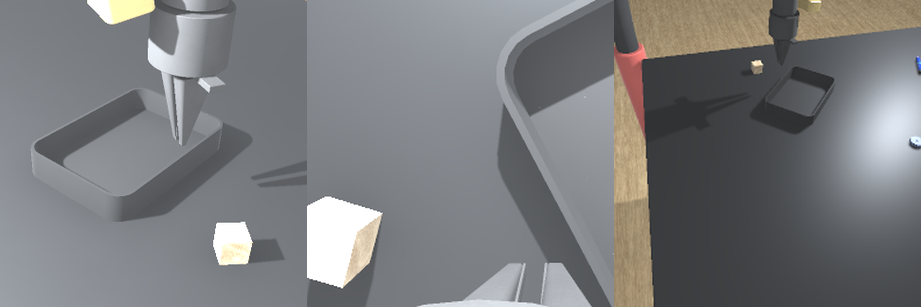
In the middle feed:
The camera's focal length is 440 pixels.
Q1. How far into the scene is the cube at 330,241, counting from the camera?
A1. The camera is 19.8 centimetres from the cube at 330,241.

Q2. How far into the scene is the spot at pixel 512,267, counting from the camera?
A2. The camera is 13.1 centimetres from the spot at pixel 512,267.

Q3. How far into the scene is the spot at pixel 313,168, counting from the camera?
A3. The camera is 22.3 centimetres from the spot at pixel 313,168.

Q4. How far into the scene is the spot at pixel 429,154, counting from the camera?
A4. The camera is 21.0 centimetres from the spot at pixel 429,154.

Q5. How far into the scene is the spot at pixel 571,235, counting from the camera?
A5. The camera is 20.1 centimetres from the spot at pixel 571,235.

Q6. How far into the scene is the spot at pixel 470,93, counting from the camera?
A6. The camera is 20.1 centimetres from the spot at pixel 470,93.

